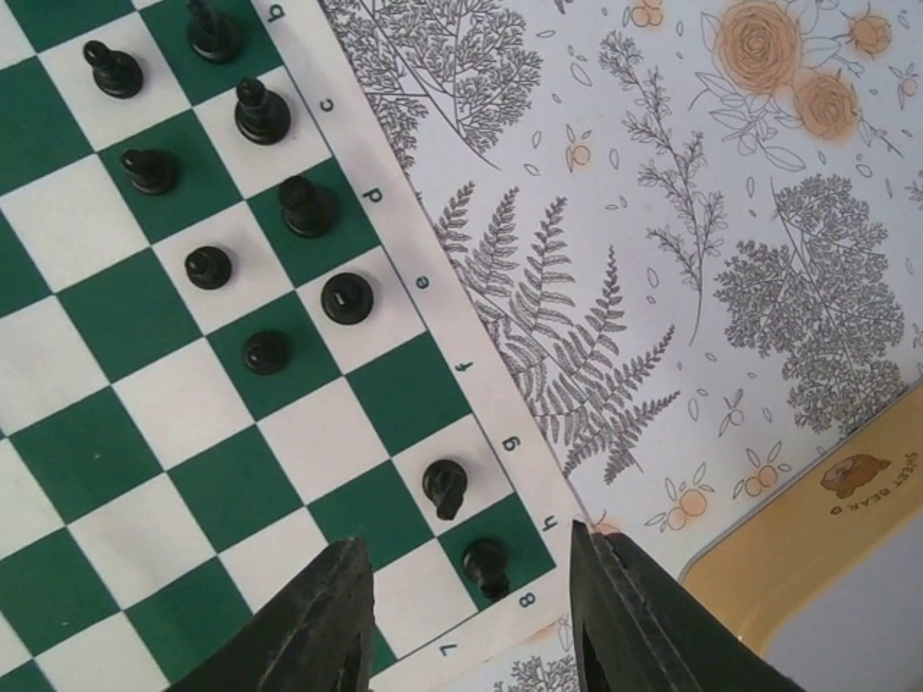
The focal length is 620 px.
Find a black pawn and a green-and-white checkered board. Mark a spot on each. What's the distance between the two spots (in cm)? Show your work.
Black pawn: at (116, 68), depth ≈ 20.5 cm
Green-and-white checkered board: at (111, 482), depth ≈ 22.4 cm
Difference across the image ≈ 14.3 cm
Depth difference = 22.4 − 20.5 = 1.9 cm
Straight-line distance = √(difference across the image² + depth difference²) = √(14.3² + 1.9²) = 14.4 cm
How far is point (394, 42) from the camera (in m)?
0.235
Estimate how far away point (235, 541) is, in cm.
23.3
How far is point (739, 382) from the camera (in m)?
0.269
